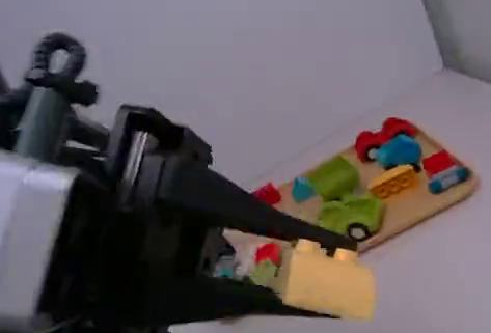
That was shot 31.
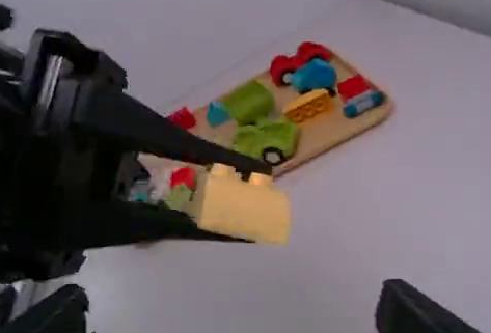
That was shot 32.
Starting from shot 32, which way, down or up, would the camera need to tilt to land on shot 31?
up
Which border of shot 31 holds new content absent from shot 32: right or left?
left
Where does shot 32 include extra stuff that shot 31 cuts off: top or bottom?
bottom
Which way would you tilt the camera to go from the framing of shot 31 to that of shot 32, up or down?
down
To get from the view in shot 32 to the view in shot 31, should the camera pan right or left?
left
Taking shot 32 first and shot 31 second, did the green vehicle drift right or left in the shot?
right
